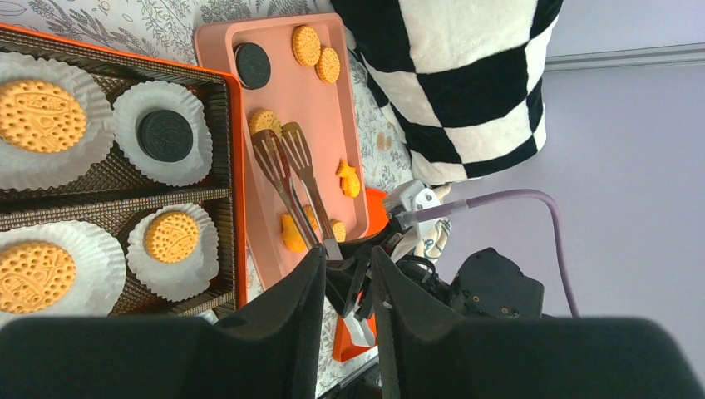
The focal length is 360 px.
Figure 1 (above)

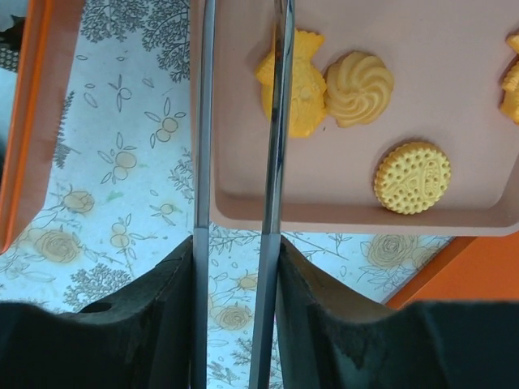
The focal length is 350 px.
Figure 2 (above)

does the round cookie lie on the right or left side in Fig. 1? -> left
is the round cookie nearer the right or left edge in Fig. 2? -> right
